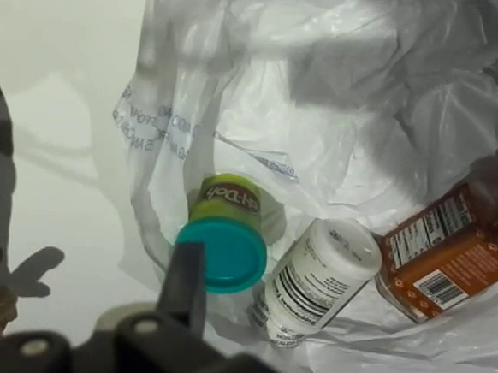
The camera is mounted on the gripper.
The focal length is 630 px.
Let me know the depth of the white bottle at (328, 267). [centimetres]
about 35.1 cm
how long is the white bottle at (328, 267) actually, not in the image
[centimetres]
about 9.0 cm
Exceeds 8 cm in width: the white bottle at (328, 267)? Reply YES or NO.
NO
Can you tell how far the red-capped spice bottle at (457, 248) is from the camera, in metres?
about 0.336 m
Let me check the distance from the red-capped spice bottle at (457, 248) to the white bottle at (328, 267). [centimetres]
about 7.0 cm
